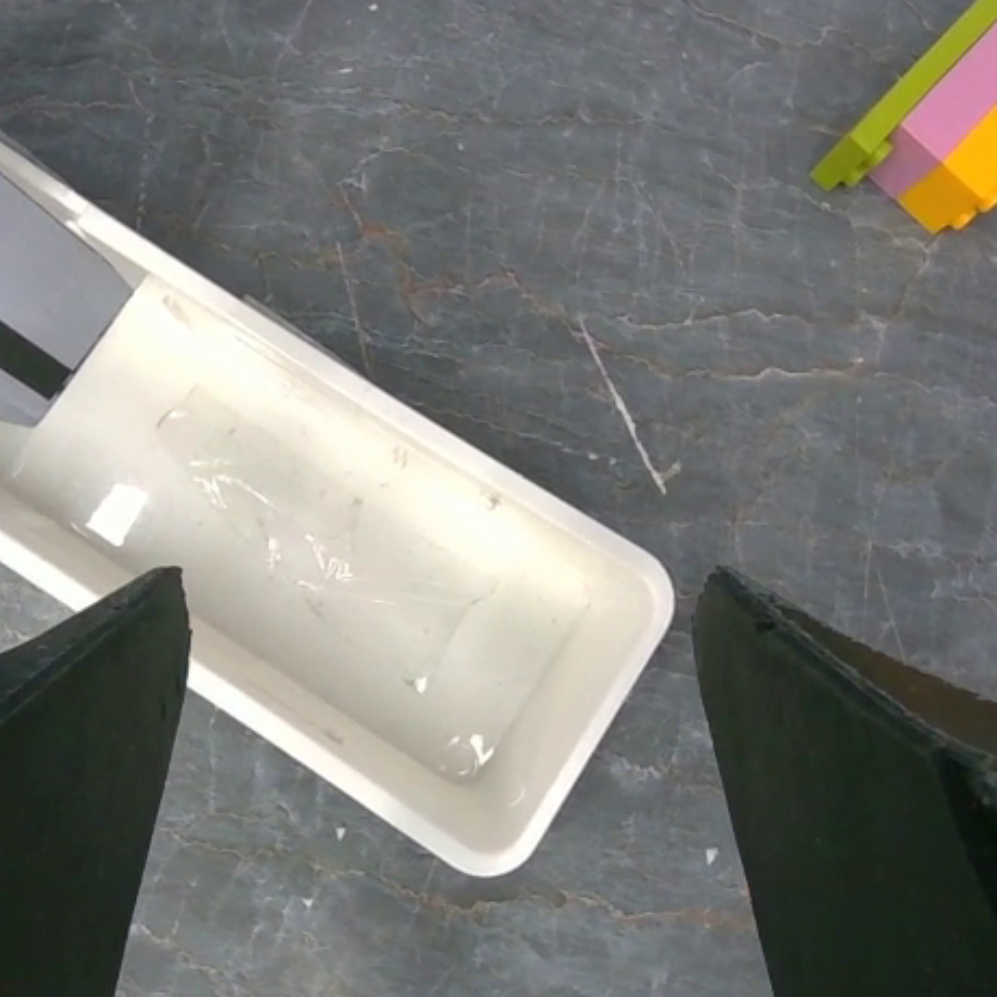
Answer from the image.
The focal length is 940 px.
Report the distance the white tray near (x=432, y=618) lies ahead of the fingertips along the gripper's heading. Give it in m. Roughly 0.080 m.
